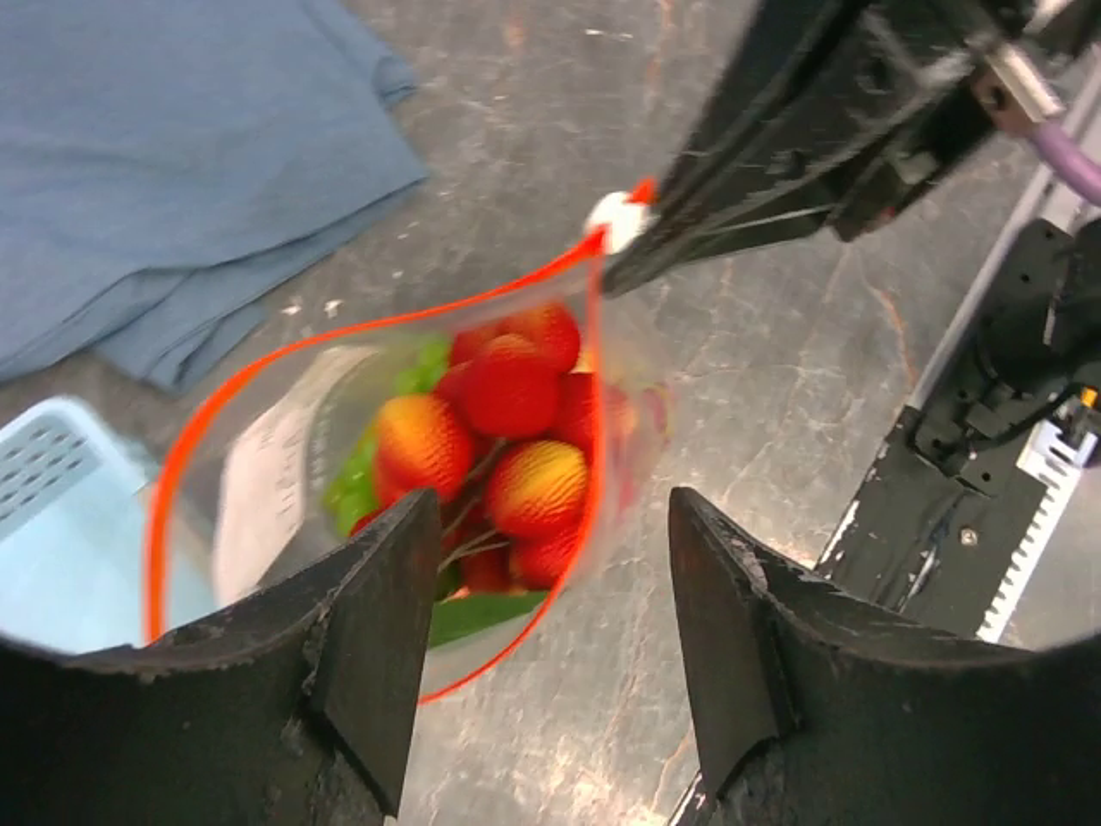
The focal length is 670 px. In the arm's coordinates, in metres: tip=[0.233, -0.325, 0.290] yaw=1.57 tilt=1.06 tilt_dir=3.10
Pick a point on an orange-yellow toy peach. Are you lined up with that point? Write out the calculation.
Orange-yellow toy peach: pixel (537, 489)
Spot straight below the gripper: (533, 512)
Offset right in the image ≈ 0.001 m
Offset up in the image ≈ 0.008 m
Image right, in the arm's axes = (cos(yaw), sin(yaw)) = (cos(1.57), sin(1.57)) = (0.001, 1.000)
Image up, in the arm's axes = (-sin(yaw), cos(yaw)) = (-1.000, 0.001)
Move = offset right · image right + offset up · image up = 0.001 · (0.001, 1.000) + 0.008 · (-1.000, 0.001) = (-0.008, 0.001) m
Target = tip + move = (0.233, -0.325) + (-0.008, 0.001) = (0.225, -0.324) m
Distance to move = √((-0.008)² + 0.001²) = 0.008 m
Lined up (within 0.02 m)? 0.008 < 0.02, so yes
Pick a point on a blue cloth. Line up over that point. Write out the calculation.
Blue cloth: pixel (196, 147)
Spot straight below the gripper: (533, 512)
Offset right in the image ≈ -0.202 m
Offset up in the image ≈ 0.230 m
Image right, in the arm's axes = (cos(yaw), sin(yaw)) = (cos(1.57), sin(1.57)) = (0.001, 1.000)
Image up, in the arm's axes = (-sin(yaw), cos(yaw)) = (-1.000, 0.001)
Move = offset right · image right + offset up · image up = -0.202 · (0.001, 1.000) + 0.230 · (-1.000, 0.001) = (-0.230, -0.202) m
Target = tip + move = (0.233, -0.325) + (-0.230, -0.202) = (0.003, -0.527) m
Distance to move = √((-0.230)² + (-0.202)²) = 0.306 m
Lined up before moving (within 0.02 m)? 0.306 ≥ 0.02, so no
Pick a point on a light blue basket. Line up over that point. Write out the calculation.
Light blue basket: pixel (74, 482)
Spot straight below the gripper: (533, 512)
Offset right in the image ≈ -0.262 m
Offset up in the image ≈ 0.024 m
Image right, in the arm's axes = (cos(yaw), sin(yaw)) = (cos(1.57), sin(1.57)) = (0.001, 1.000)
Image up, in the arm's axes = (-sin(yaw), cos(yaw)) = (-1.000, 0.001)
Move = offset right · image right + offset up · image up = -0.262 · (0.001, 1.000) + 0.024 · (-1.000, 0.001) = (-0.024, -0.262) m
Target = tip + move = (0.233, -0.325) + (-0.024, -0.262) = (0.209, -0.587) m
Distance to move = √((-0.024)² + (-0.262)²) = 0.263 m
Lined up before moving (within 0.02 m)? 0.263 ≥ 0.02, so no
